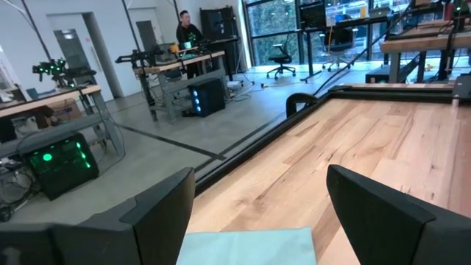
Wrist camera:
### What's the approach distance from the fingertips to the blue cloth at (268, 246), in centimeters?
13.0 centimeters.

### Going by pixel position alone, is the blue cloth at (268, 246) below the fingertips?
Yes.

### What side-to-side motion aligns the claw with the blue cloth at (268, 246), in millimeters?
27 millimeters to the right.

